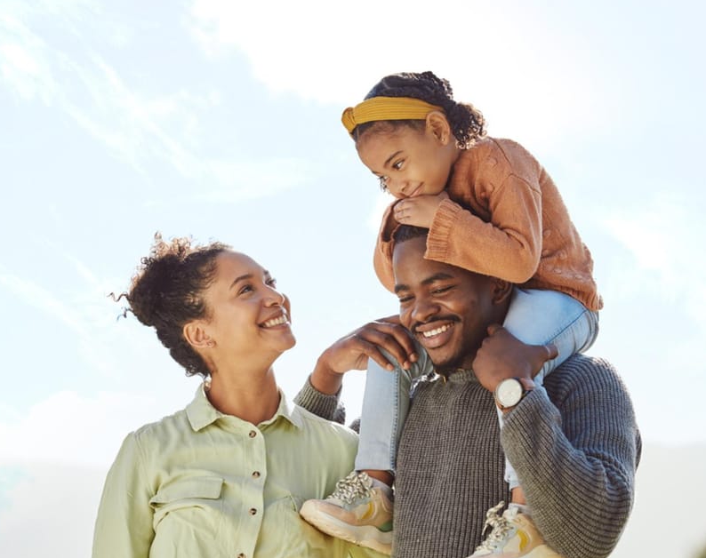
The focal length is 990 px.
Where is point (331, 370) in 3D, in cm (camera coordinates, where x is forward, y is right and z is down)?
(449, -10, 42)

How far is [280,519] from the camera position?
388 cm

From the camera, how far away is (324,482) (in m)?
4.06

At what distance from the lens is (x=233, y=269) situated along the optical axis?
425 centimetres

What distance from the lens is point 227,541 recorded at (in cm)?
381

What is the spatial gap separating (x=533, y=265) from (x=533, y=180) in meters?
0.38

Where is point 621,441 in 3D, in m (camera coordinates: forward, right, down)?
(3.47, 0.95, 0.57)

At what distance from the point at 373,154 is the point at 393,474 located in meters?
1.30

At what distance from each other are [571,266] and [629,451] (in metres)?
0.85

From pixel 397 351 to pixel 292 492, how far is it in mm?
713

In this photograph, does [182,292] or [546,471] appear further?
[182,292]

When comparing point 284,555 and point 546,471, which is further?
point 284,555

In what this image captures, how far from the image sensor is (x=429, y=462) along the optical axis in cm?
380

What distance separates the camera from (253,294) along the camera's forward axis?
421 centimetres

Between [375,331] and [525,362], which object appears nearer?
[525,362]

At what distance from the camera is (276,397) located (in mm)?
4258

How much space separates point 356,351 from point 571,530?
4.42 feet

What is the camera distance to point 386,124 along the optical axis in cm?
401

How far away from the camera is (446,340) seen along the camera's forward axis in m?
3.83

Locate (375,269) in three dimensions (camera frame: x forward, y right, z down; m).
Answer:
(4.33, 0.10, -0.04)

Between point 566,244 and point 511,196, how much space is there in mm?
375
